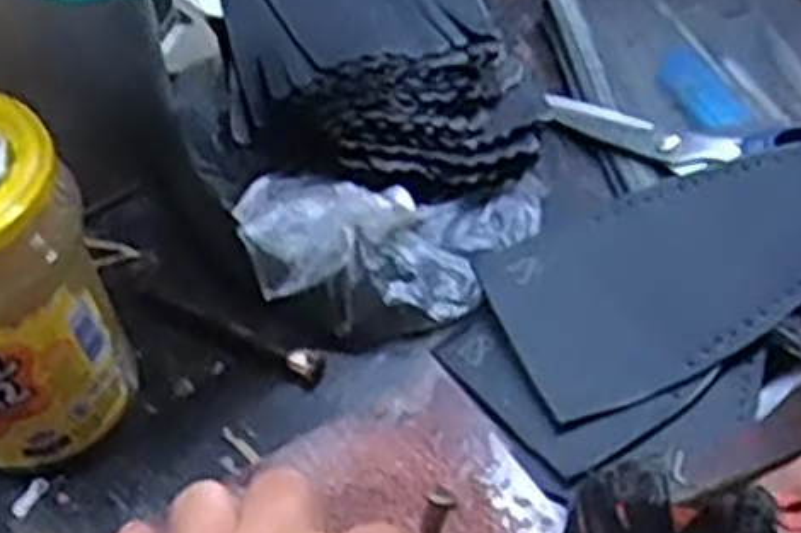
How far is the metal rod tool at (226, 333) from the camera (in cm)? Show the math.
Edges: (139, 288), (321, 378)
True size across the view ≈ 8.5 cm
Apparent size = √((321 − 139)² + (378 − 288)²) = 203 px
Focal length ≈ 1170 px
Distance from the camera = focal length × true size / apparent size = 1170 × 8.5 / 203 = 49.0 cm
